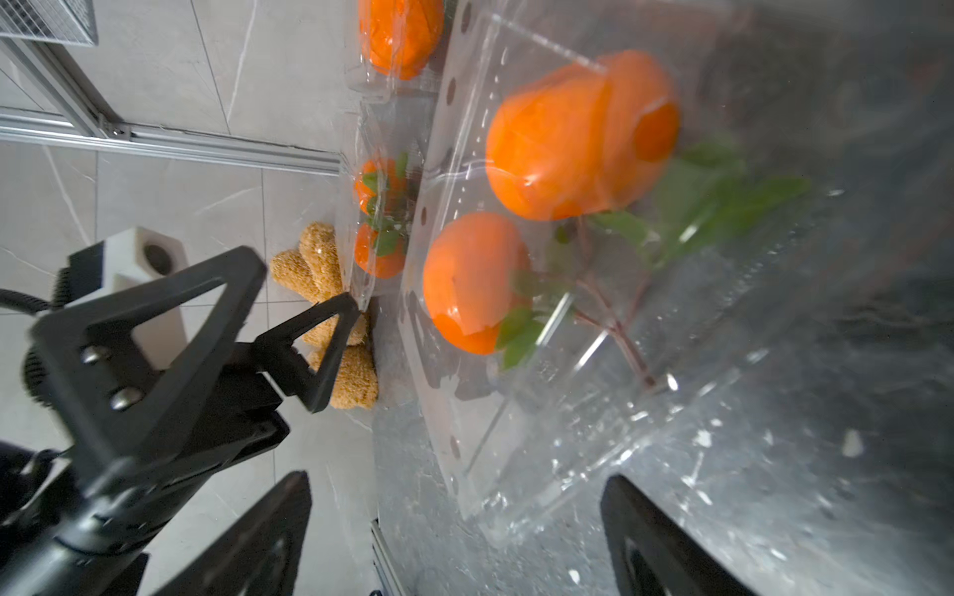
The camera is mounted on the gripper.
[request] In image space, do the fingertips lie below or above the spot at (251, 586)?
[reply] Above.
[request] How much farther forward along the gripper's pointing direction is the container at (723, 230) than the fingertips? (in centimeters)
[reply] About 4.8 cm.
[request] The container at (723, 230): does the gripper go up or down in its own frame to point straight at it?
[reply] Up.
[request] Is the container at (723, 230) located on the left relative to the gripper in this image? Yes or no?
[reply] No.
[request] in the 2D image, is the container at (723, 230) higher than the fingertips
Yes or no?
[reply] Yes.
